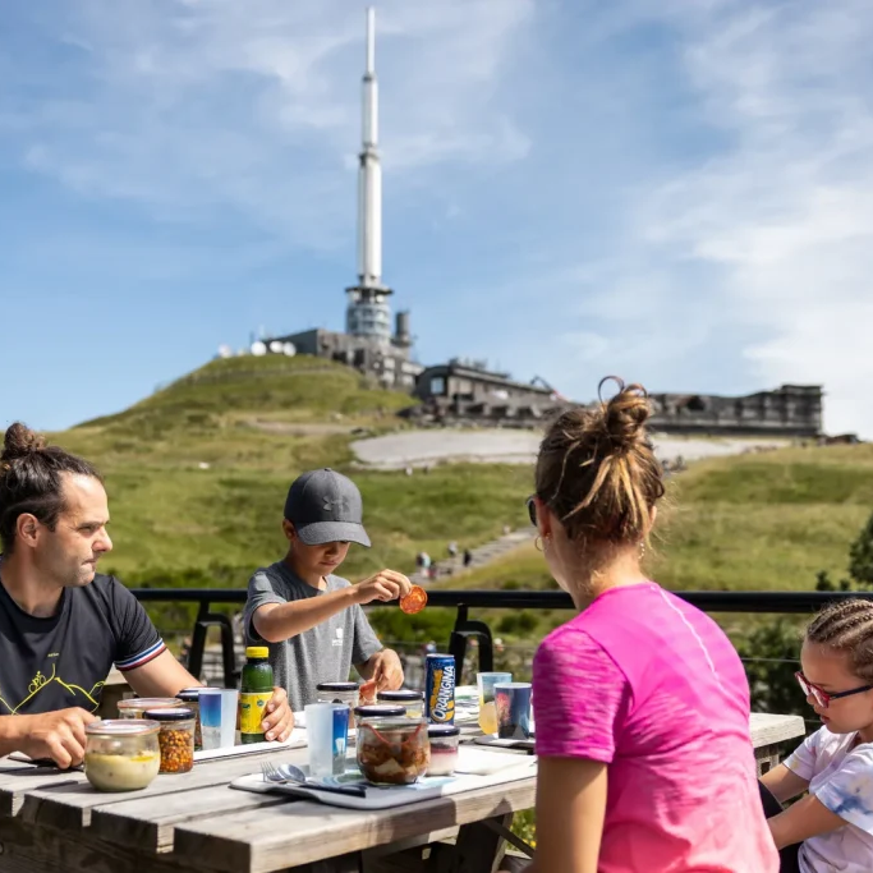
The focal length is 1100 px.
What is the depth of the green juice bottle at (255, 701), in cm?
280.9
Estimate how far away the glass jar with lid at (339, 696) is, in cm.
284.0
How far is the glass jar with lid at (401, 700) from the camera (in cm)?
255.9
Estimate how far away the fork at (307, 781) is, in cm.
225.6
